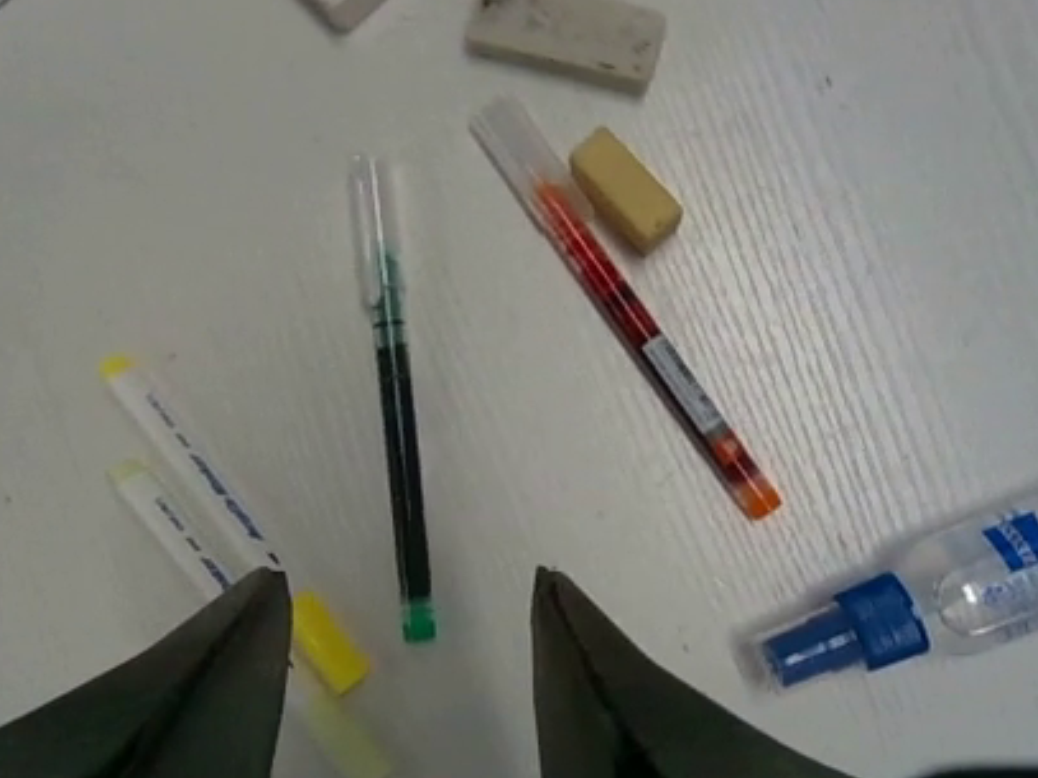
What's the as-the-crow-flies distance from the blue label at (x=878, y=608) to the red pen at (x=534, y=169) (cm)? Format: JSON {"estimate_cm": 15}
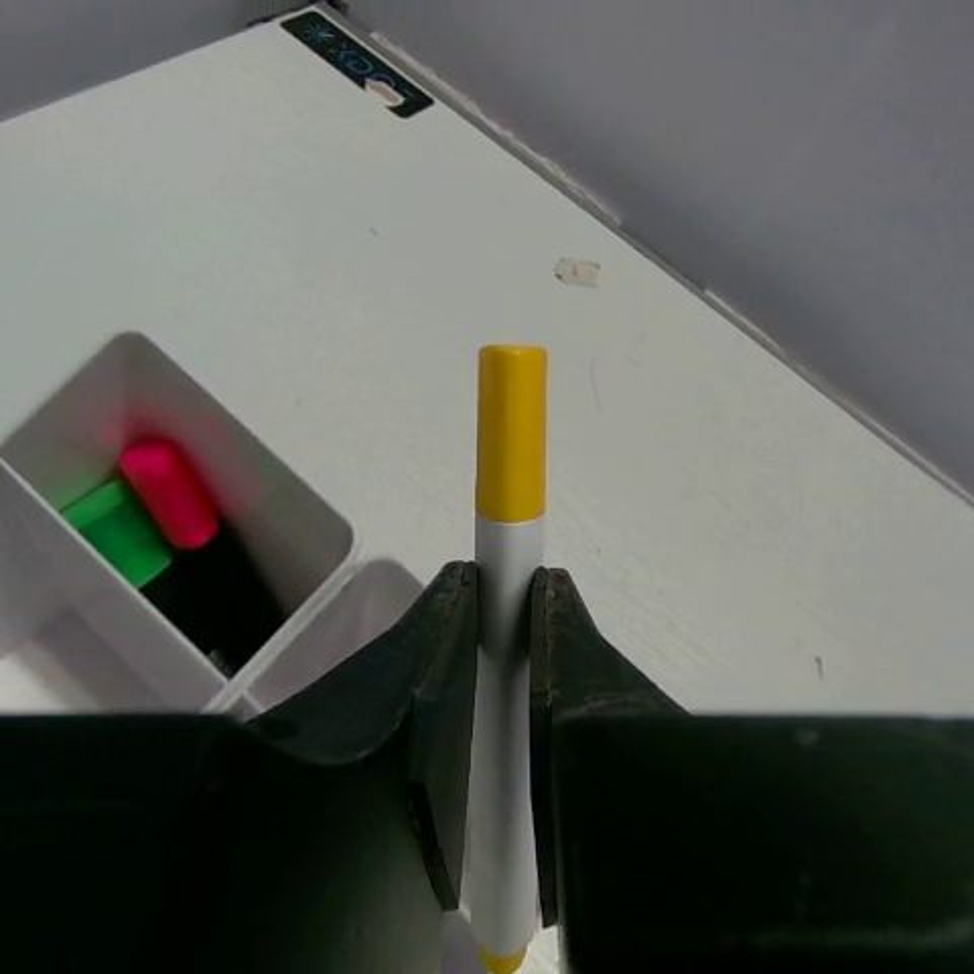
What's the as-the-crow-flies distance from the yellow-capped pen at (x=514, y=370) to the pink highlighter cap at (x=157, y=467) (cm)? Format: JSON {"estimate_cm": 17}
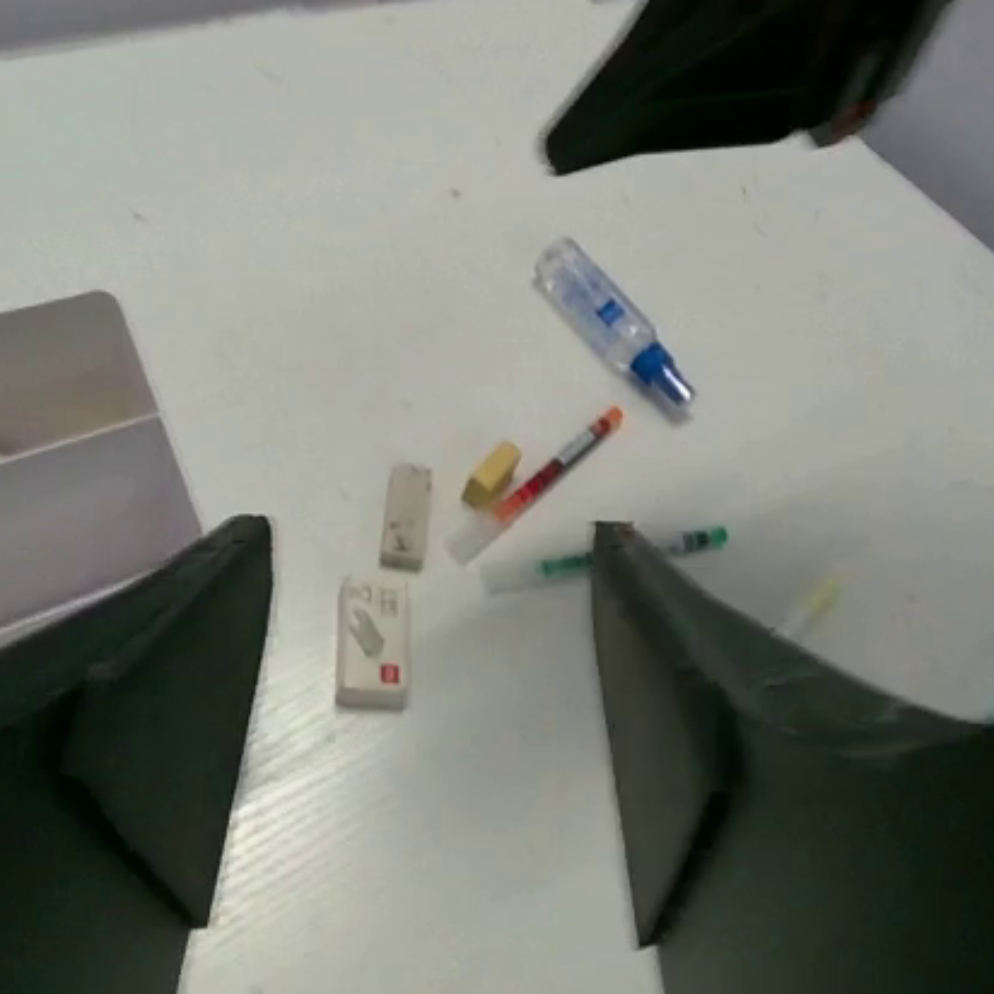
What's the as-the-crow-flies distance from the white eraser at (x=375, y=606) to the yellow eraser at (x=488, y=478) (cm)? Format: JSON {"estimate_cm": 9}
